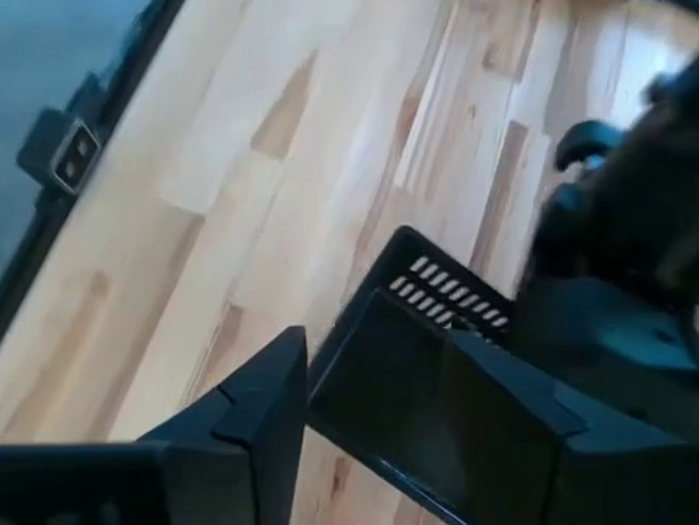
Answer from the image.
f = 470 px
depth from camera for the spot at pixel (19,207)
1050 mm
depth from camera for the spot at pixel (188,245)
369 mm
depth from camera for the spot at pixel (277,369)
80 mm
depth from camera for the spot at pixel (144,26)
399 mm
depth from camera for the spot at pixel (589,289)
176 mm
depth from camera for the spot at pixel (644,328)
169 mm
